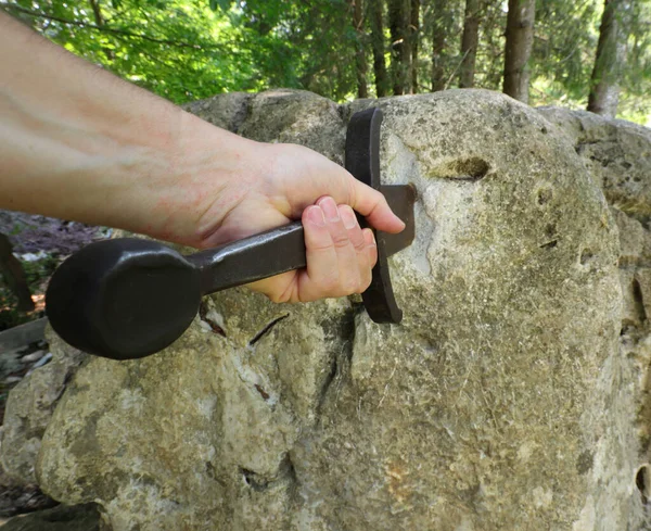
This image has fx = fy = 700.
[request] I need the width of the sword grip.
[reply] Approximately 36 mm
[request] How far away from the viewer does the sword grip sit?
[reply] Approximately 573 mm
